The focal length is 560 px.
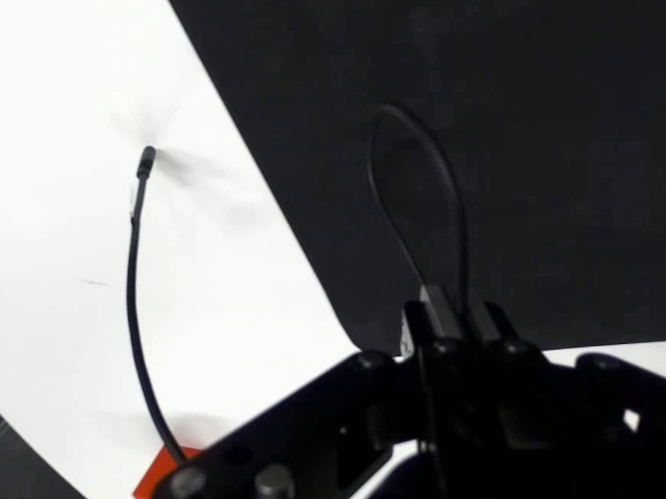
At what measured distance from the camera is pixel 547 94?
21.0 centimetres

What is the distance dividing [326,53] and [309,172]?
0.191ft

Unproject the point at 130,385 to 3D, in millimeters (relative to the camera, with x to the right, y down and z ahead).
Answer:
(-165, 112, 463)

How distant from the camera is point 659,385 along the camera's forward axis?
0.11 m

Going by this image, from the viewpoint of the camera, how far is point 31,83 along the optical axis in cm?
29.6

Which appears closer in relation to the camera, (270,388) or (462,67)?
(462,67)

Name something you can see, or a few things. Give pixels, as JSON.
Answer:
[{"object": "red cube", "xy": [148, 485]}, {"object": "thin black cable", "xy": [462, 234]}]

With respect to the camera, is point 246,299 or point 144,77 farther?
point 246,299

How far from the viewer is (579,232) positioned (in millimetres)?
241

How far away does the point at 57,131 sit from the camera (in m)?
0.31

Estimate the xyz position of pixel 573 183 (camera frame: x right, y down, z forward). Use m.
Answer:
(0.100, -0.027, 0.228)

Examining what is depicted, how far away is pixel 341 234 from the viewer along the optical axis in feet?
0.93

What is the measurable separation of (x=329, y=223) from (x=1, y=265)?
0.889 ft

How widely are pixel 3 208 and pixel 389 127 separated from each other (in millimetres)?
270

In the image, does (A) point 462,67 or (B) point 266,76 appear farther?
(B) point 266,76

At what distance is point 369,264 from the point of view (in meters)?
0.29

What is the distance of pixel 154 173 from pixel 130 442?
1.094 feet

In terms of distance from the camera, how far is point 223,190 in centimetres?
29.7
